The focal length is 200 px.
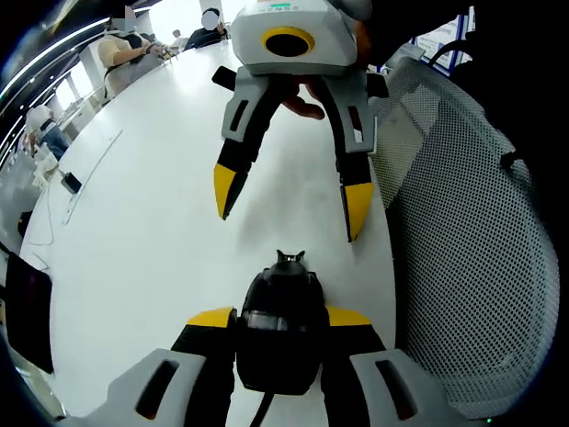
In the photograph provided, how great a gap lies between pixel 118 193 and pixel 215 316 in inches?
12.41

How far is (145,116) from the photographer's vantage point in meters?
0.40

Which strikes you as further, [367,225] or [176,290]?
[367,225]

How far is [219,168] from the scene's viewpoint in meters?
0.16

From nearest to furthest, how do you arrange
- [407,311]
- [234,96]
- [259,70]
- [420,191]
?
[259,70]
[234,96]
[407,311]
[420,191]

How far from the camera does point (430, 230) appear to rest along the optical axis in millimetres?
173

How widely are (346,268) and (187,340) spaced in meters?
0.16

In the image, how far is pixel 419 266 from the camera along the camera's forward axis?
176 mm

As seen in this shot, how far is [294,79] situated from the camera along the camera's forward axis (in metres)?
0.14

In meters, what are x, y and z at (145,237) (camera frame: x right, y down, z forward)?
(-0.179, 0.030, 0.203)

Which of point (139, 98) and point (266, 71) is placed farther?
point (139, 98)

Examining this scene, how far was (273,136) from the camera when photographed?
287 mm

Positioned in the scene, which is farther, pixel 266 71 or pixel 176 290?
pixel 176 290

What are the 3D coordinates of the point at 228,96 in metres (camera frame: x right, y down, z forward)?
(-0.131, -0.274, 0.384)

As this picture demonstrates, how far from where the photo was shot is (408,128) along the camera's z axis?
223 mm

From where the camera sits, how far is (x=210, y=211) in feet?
0.72

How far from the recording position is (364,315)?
0.512ft

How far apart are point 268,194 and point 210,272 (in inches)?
4.37

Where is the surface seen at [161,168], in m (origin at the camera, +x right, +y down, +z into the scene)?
(-0.202, -0.075, 0.268)

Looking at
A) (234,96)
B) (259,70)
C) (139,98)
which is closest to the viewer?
(259,70)

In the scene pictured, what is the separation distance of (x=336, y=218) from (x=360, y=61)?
160 millimetres

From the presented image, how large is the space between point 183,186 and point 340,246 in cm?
21.6
